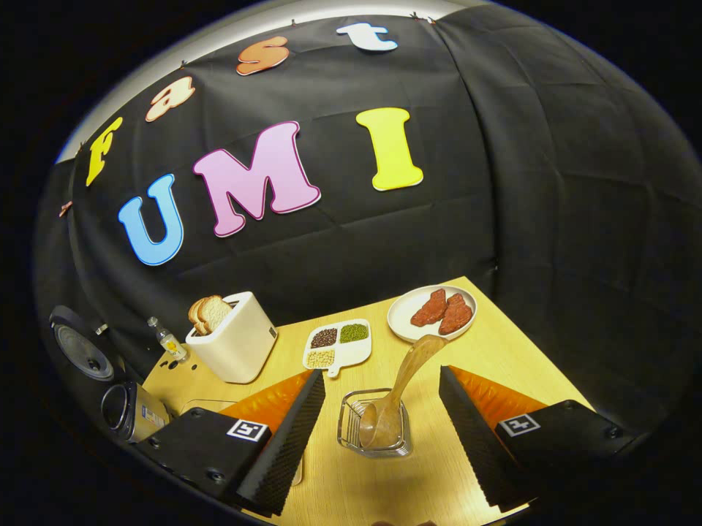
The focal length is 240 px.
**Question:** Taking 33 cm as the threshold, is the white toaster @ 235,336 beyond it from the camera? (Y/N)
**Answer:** Y

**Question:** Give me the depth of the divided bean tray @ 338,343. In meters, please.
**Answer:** 0.496 m.

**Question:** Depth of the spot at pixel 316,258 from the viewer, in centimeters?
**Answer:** The spot at pixel 316,258 sits about 72.0 cm away.

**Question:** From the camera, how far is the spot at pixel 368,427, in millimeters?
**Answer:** That's 213 mm.

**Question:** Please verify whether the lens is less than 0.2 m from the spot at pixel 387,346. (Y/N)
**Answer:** N

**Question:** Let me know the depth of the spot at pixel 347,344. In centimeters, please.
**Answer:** That's 48.6 cm.

